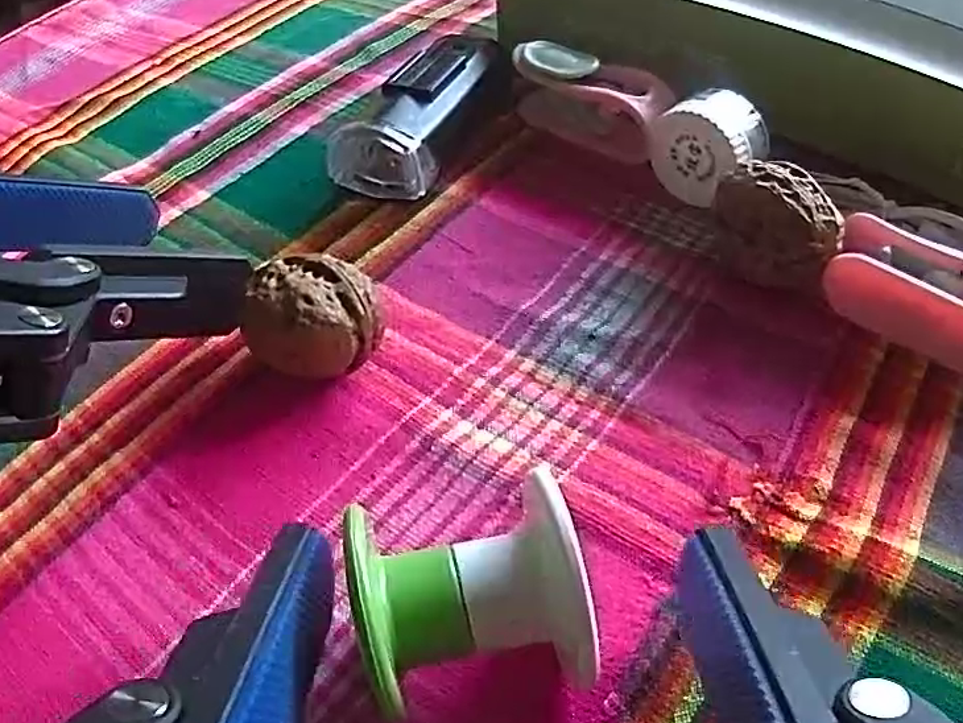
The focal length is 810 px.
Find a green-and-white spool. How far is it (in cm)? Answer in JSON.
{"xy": [472, 595], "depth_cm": 10.6}
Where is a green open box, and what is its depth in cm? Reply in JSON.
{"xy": [901, 114], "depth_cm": 19.2}
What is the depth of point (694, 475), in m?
0.146
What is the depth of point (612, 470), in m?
0.148
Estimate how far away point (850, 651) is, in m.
0.119
